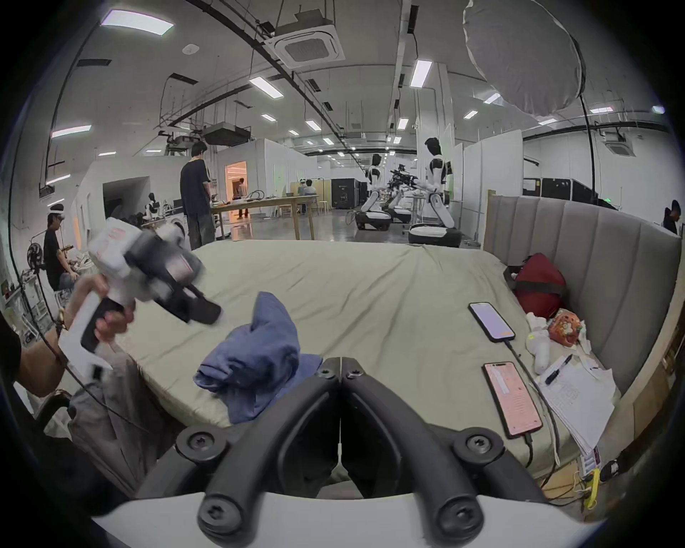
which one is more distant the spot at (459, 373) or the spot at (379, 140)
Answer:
The spot at (379, 140).
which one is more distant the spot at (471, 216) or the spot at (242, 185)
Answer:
The spot at (242, 185).
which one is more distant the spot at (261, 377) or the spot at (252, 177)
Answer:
The spot at (252, 177).
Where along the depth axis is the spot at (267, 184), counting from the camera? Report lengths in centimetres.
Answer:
653 cm.
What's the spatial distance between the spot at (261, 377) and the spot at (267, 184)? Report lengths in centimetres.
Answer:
759 cm.
